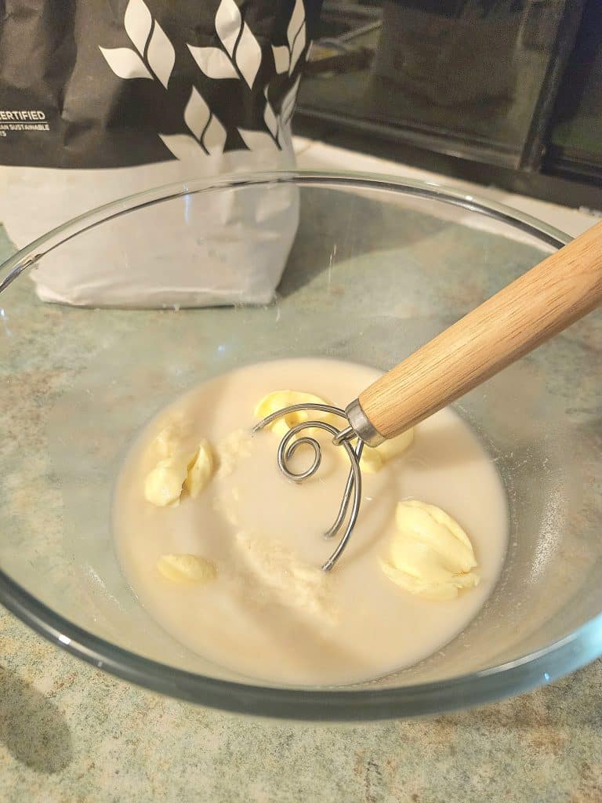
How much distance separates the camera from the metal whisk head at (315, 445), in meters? 0.42m
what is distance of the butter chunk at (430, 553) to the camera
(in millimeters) 389mm
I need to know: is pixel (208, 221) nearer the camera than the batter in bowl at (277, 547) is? no
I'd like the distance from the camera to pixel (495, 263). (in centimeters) 49cm
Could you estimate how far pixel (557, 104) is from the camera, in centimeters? 51cm
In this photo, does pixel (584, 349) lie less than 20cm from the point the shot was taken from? no
